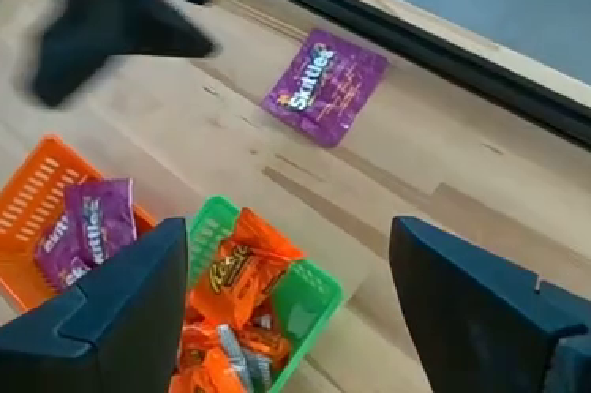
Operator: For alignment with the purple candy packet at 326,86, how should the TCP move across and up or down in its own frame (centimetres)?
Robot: Right by 5cm / down by 4cm
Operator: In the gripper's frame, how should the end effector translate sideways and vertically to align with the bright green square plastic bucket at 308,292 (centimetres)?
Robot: Right by 3cm / down by 16cm
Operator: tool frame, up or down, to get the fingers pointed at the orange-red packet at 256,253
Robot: Down
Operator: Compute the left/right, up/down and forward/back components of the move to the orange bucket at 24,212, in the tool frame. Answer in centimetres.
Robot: Left by 21cm / down by 15cm / forward by 29cm
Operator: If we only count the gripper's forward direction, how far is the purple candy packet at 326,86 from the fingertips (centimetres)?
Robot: 31cm
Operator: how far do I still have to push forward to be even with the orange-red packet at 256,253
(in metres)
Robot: 0.19m
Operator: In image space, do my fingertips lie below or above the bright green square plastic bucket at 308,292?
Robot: Above
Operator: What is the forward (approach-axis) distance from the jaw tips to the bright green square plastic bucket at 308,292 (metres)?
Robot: 0.20m
